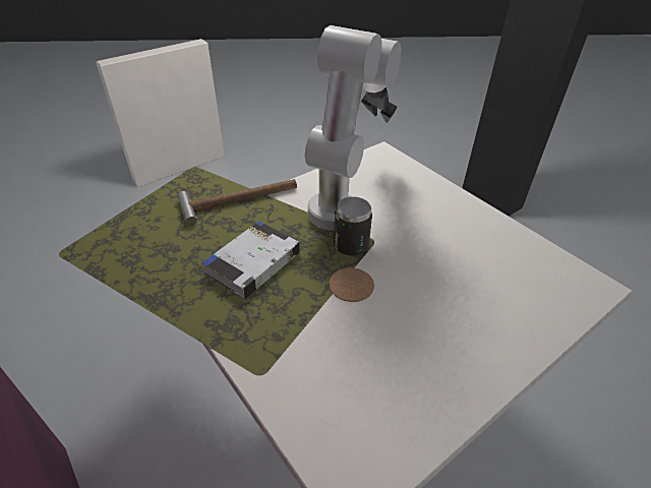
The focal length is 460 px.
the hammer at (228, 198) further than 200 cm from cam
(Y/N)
N
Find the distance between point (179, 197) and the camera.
approx. 115.6 cm
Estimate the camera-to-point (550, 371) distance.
approx. 152.4 cm
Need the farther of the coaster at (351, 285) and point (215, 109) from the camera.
point (215, 109)
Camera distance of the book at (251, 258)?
approx. 98.5 cm
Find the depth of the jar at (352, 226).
approx. 97.7 cm
